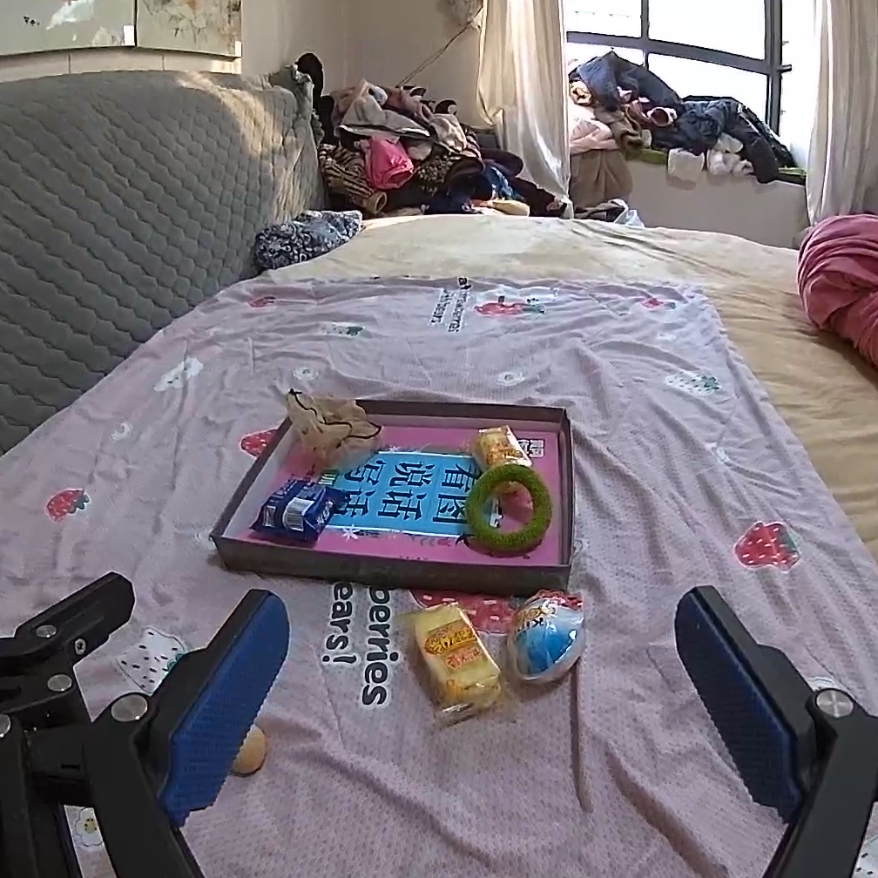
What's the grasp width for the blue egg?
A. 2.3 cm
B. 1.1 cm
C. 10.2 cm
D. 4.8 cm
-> D
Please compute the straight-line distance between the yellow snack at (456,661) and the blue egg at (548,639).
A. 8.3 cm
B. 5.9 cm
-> B
